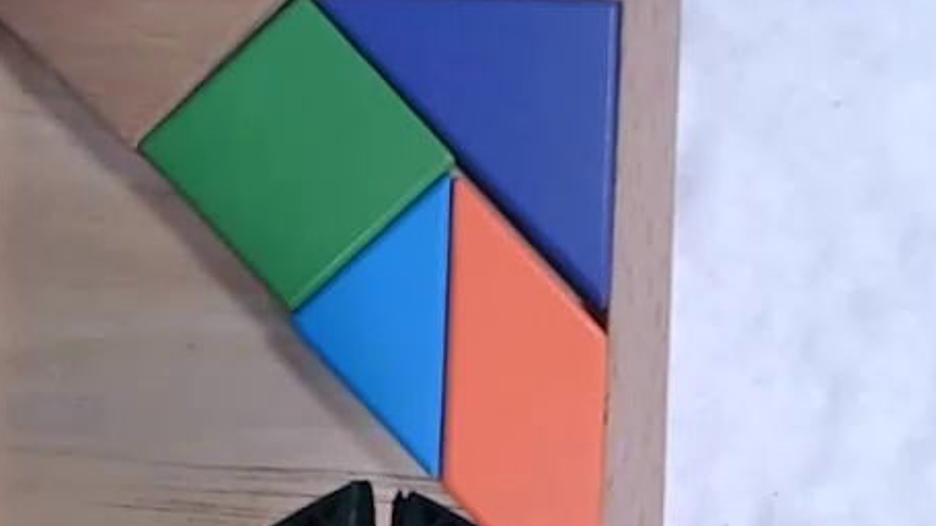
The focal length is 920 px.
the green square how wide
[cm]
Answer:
3.4 cm.
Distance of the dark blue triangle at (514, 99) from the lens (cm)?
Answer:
14.1 cm.
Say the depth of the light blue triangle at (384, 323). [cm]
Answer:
14.1 cm.
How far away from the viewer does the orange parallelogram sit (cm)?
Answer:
14.2 cm.
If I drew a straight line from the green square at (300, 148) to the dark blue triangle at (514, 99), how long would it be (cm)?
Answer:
3.3 cm.
